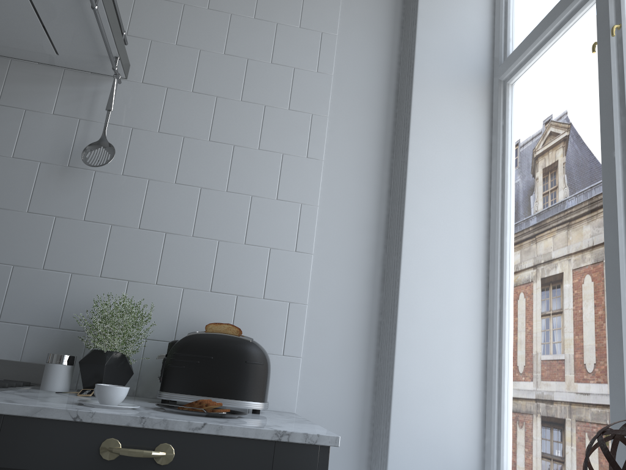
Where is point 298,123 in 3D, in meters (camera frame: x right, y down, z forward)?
(-0.05, -0.39, 1.89)

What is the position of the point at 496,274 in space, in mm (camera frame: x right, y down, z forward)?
(586, 126, 1736)

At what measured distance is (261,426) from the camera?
3.55 ft

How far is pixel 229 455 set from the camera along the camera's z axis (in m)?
1.02

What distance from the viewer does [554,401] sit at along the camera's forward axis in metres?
1.40

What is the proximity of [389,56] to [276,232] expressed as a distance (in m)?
0.81

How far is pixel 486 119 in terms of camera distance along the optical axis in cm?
192

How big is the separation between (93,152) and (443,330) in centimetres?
125

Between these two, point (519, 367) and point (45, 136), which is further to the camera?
point (45, 136)

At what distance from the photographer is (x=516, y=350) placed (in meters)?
1.62

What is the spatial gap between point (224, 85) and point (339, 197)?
21.9 inches

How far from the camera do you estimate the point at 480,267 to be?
1779mm

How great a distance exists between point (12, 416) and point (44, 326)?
0.67 meters

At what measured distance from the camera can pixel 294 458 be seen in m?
1.04

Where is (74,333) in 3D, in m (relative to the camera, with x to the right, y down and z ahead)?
(-0.70, 0.29, 1.60)

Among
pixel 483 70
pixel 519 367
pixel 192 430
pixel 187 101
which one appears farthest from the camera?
pixel 483 70

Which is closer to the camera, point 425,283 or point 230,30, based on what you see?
point 425,283

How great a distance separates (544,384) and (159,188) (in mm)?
1278

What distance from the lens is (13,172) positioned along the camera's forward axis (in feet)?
5.52

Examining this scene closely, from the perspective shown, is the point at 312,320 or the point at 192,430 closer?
the point at 192,430

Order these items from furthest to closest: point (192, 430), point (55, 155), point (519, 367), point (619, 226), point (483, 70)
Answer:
1. point (483, 70)
2. point (55, 155)
3. point (519, 367)
4. point (619, 226)
5. point (192, 430)

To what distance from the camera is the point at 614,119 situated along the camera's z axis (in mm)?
1275

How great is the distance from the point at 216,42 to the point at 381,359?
1223mm
